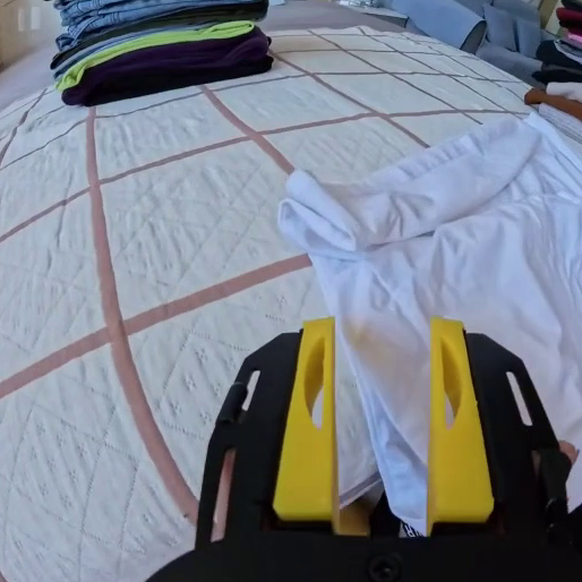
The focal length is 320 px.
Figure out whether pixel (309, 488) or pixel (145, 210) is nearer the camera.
pixel (309, 488)
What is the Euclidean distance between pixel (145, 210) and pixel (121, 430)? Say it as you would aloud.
seventeen centimetres
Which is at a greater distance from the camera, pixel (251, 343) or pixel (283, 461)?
pixel (251, 343)
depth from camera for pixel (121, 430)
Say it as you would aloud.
fifteen centimetres
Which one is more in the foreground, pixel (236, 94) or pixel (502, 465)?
pixel (502, 465)
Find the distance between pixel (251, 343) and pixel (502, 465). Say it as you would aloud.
fifteen centimetres
